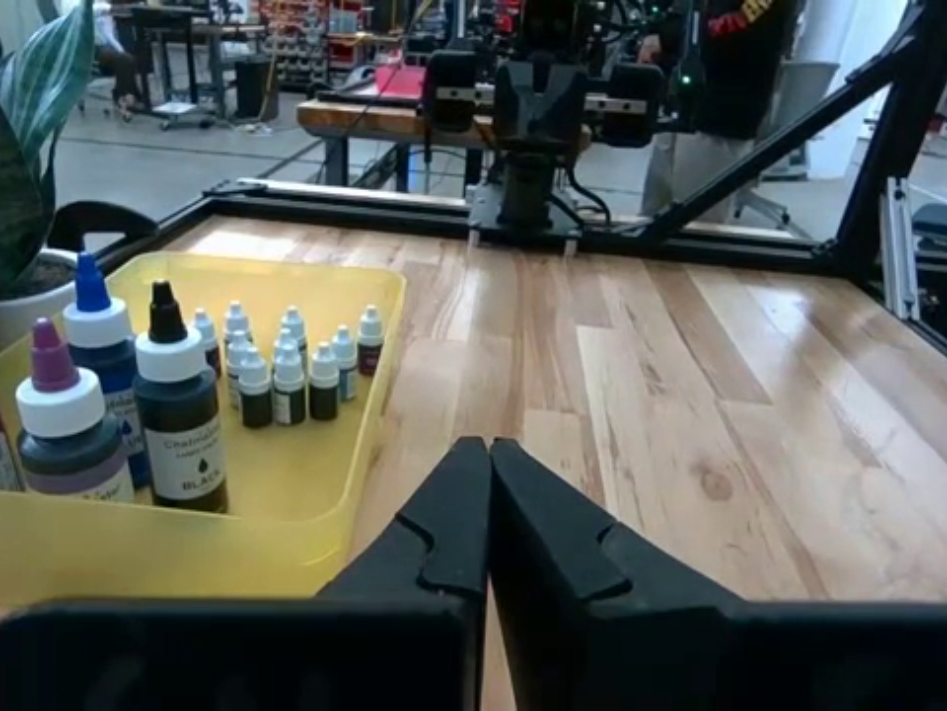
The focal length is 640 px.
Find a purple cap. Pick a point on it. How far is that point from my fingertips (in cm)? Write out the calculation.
Where the fingertips would meet: at (496, 473), depth: about 11.0 cm
Purple cap: at (58, 376), depth: about 22.4 cm
Forward = object depth - fingertip depth = 22.4 - 11.0 = 11.4 cm
Right of the fingertips: about -14.4 cm
Down from the fingertips: about -1.4 cm
Distance = sqrt(forward^2 + right^2 + down^2) = sqrt(11.4^2 + (-14.4)^2 + (-1.4)^2) = 18.4 cm
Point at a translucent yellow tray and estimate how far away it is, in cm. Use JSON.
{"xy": [8, 550], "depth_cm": 23.3}
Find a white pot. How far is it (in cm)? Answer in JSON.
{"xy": [12, 315], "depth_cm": 34.2}
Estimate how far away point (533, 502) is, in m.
0.080
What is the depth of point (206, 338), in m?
0.408
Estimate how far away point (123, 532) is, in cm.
22.3
